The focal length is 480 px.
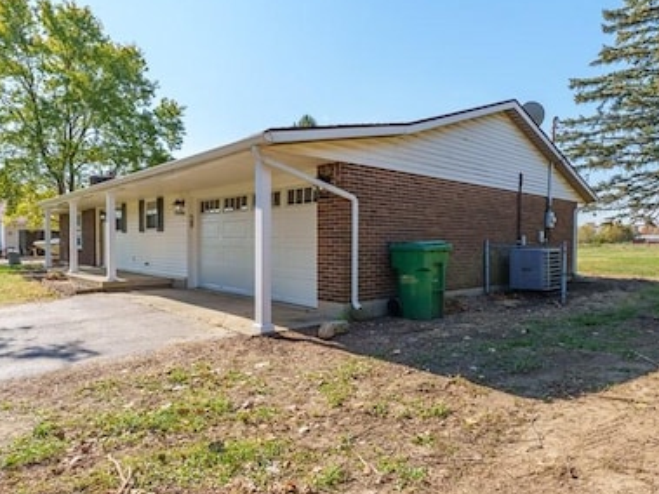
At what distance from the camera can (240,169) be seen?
30.2 feet

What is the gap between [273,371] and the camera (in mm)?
5228

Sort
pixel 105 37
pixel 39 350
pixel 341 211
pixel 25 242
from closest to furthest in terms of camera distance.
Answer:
pixel 39 350 → pixel 341 211 → pixel 105 37 → pixel 25 242

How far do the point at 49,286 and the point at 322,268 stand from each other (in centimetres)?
900

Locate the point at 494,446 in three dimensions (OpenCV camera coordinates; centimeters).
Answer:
(117, 140, 325)

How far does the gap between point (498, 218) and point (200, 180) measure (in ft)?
22.1

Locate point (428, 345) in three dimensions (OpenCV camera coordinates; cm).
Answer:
(131, 129, 616)

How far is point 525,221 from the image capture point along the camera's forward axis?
11.8 meters

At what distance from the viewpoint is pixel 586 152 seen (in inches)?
755

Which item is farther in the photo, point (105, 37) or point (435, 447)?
point (105, 37)

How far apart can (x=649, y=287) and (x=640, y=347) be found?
7464mm

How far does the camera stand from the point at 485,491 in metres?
2.66

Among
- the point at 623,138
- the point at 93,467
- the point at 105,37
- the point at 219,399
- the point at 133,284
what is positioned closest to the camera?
the point at 93,467

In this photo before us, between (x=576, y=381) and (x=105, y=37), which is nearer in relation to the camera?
(x=576, y=381)

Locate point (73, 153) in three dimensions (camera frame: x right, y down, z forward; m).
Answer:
(-11.55, -4.21, 23.59)

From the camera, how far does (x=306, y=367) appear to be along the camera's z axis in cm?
532

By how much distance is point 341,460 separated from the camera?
10.2 ft

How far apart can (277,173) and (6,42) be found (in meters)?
19.5

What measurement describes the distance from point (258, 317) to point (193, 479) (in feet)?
13.3

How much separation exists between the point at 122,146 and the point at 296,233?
18208mm

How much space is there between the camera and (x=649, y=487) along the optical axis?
102 inches

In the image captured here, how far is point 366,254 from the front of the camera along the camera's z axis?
8069mm

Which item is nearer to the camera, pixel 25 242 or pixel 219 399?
pixel 219 399
